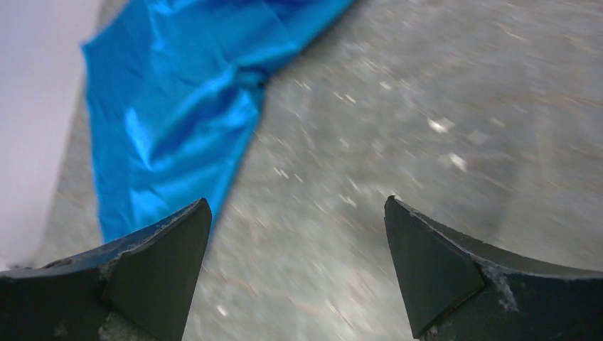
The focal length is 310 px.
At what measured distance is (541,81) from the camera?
0.547 feet

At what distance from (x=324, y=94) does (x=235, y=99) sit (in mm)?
77

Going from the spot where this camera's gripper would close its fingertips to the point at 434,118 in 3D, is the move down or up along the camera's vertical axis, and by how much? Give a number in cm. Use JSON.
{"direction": "up", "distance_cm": 5.0}

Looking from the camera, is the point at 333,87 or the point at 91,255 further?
the point at 333,87

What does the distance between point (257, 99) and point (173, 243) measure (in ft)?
0.582

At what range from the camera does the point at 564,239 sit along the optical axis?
0.155 meters

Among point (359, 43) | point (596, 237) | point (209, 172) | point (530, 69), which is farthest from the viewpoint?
point (209, 172)

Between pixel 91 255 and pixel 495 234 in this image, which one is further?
pixel 495 234

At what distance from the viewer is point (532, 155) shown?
165mm

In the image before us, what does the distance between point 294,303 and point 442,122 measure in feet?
0.538

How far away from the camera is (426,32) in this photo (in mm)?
202

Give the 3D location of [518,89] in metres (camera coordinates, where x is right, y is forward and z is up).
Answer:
(0.124, 0.172, 0.047)

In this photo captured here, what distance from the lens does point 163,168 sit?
0.316 m

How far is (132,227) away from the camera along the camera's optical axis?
1.110 ft

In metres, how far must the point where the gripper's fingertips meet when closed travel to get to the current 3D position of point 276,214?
0.100

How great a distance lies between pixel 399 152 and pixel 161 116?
24.3 centimetres

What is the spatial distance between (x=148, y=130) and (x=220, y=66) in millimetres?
106

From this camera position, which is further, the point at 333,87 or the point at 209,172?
the point at 209,172

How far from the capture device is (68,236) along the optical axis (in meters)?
0.417

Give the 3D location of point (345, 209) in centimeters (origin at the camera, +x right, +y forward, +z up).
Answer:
(3.2, 21.7, -2.6)

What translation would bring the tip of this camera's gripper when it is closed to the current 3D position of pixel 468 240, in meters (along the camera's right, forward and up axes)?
(0.054, -0.055, -0.005)

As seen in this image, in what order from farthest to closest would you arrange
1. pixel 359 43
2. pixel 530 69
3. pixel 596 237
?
pixel 359 43 → pixel 530 69 → pixel 596 237

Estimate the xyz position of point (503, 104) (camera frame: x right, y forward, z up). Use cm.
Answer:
(11.7, 17.5, 3.9)

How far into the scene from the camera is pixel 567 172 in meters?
0.157

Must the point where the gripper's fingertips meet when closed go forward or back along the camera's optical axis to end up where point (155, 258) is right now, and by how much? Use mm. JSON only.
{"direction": "back", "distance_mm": 56}

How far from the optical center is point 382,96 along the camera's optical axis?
0.212m
